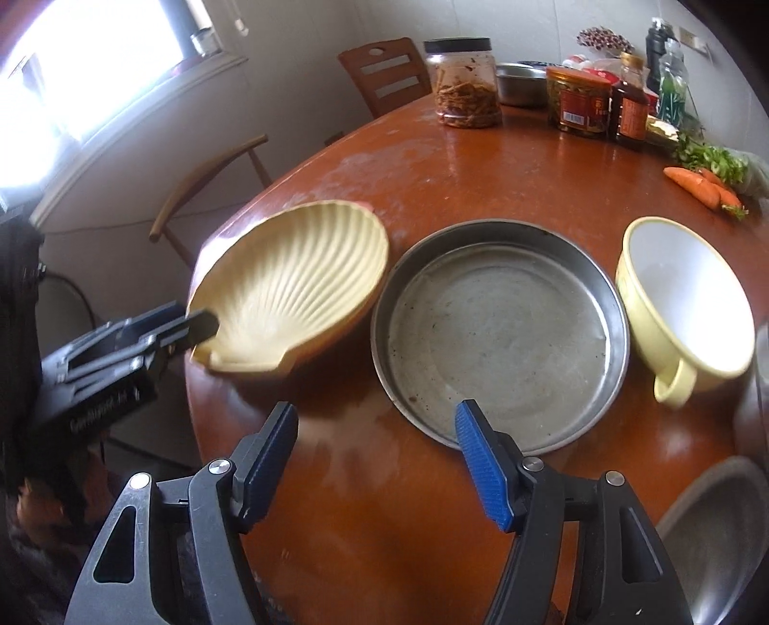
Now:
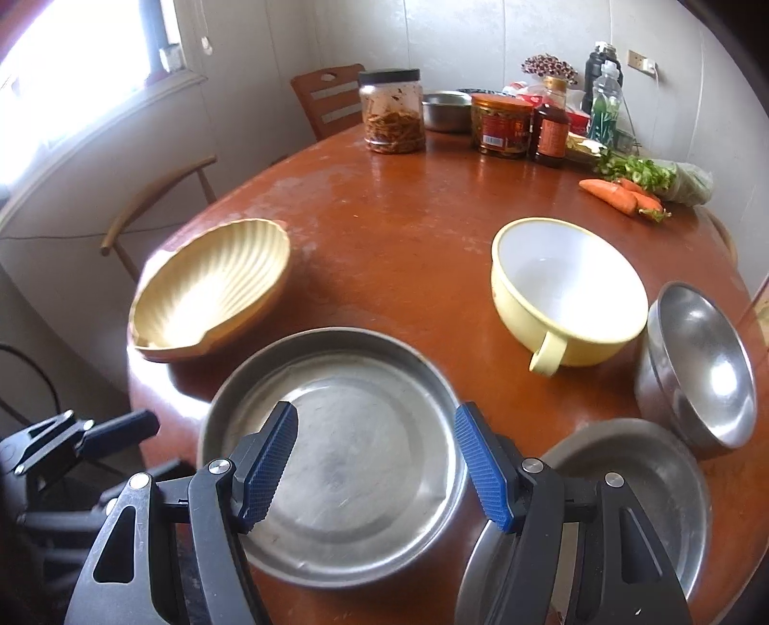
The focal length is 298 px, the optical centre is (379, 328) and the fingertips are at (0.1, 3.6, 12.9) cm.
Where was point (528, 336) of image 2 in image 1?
[659, 360]
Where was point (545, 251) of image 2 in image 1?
[662, 255]
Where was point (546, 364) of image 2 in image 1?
[677, 397]
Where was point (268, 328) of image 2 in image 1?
[361, 331]
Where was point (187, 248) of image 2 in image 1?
[249, 235]
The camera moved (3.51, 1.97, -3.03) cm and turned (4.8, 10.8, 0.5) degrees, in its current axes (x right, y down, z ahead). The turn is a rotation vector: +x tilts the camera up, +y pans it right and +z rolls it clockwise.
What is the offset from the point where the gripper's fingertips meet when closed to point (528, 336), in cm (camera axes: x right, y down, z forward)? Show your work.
Same point in image 1: (659, 360)
Lens distortion: too large to triangulate
Depth: about 14.8 cm
Right of the camera: about 8.2 cm
Down from the camera: about 0.4 cm
From the fingertips = (right, down, depth) - fingertips = (8.2, 0.4, 14.8) - (0.1, 3.6, 12.9) = (8.1, -3.2, 1.9) cm
Between the fingers? no
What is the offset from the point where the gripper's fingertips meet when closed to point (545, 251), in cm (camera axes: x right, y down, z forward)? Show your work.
Same point in image 1: (662, 255)
Lens distortion: too large to triangulate
Depth: about 19.2 cm
Right of the camera: about 12.4 cm
Down from the camera: about -5.8 cm
From the fingertips = (right, down, depth) - fingertips = (12.4, -5.8, 19.2) - (0.1, 3.6, 12.9) = (12.3, -9.4, 6.3) cm
Between the fingers? no
